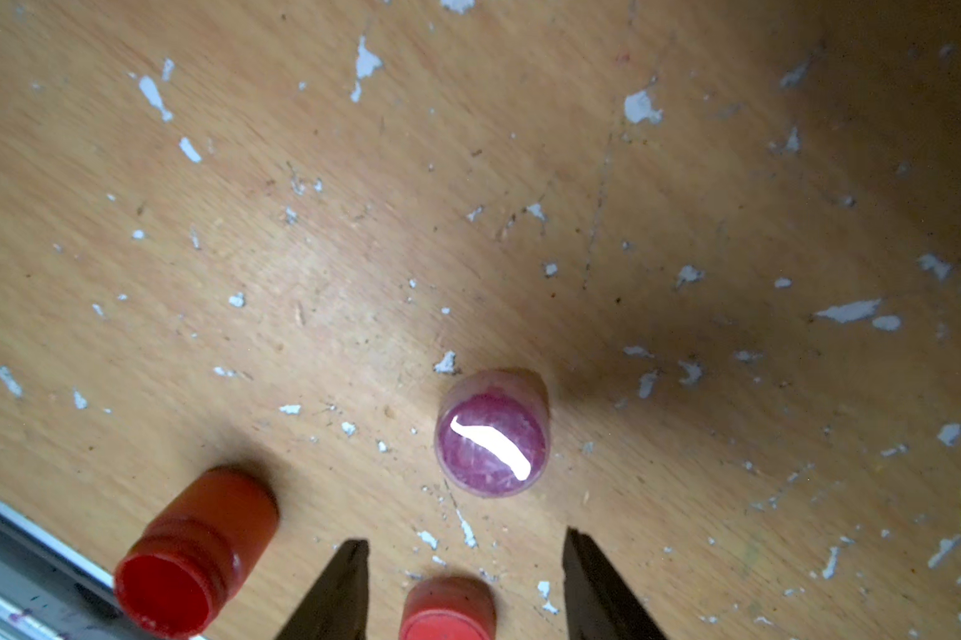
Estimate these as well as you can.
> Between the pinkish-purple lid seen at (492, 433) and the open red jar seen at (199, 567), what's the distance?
9 centimetres
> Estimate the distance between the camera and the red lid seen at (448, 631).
14 centimetres
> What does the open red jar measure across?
3 centimetres
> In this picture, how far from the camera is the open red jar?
12 centimetres
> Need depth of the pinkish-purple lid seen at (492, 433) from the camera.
11 centimetres
